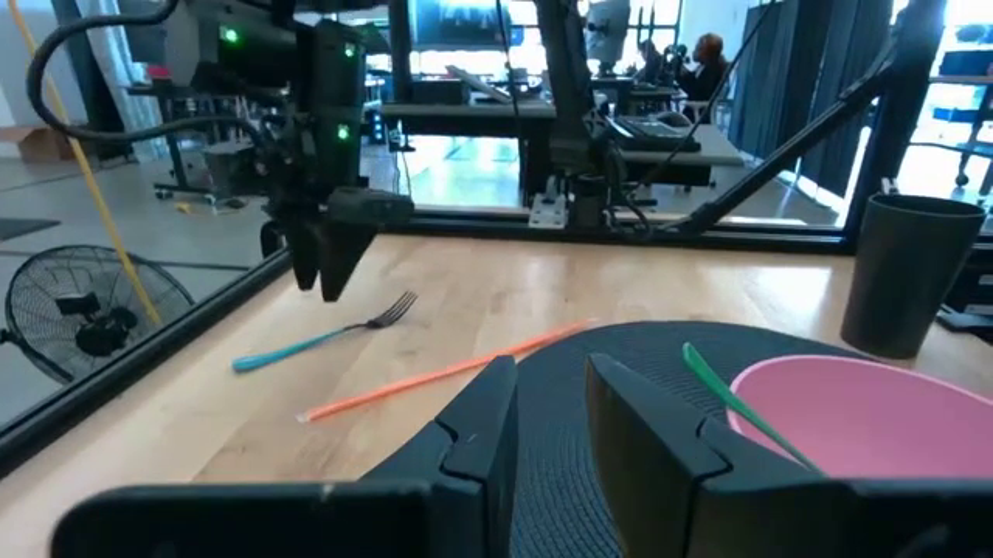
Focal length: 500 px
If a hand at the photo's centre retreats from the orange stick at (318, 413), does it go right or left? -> right
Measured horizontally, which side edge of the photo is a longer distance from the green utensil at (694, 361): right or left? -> left
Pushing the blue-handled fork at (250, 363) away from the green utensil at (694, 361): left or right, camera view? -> left
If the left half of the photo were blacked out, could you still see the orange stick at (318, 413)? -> no
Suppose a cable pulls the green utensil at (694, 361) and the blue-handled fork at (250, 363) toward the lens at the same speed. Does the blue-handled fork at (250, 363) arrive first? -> no
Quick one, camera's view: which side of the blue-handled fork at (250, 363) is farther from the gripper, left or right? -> left
